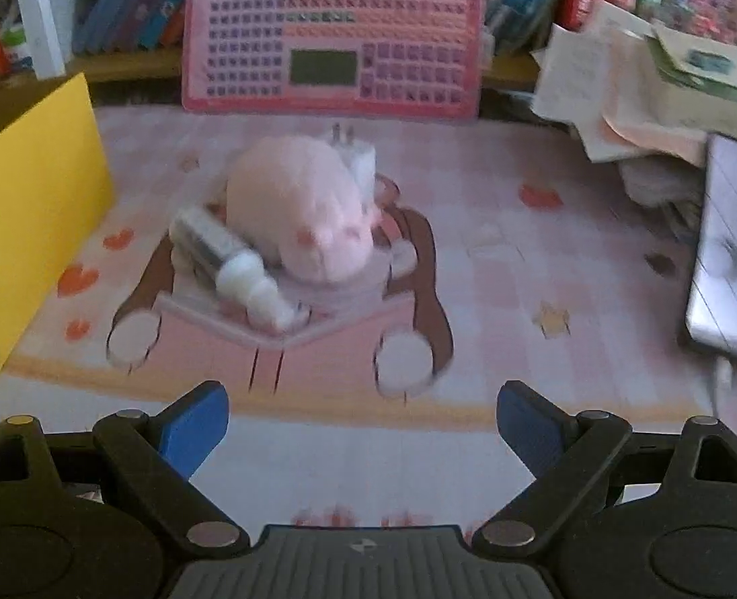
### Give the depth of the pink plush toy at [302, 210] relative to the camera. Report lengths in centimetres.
27.1 cm

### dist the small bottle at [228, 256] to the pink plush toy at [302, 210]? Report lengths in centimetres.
5.2 cm

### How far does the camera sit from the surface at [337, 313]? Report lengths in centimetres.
29.8 cm

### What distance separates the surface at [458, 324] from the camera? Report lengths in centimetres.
29.2 cm

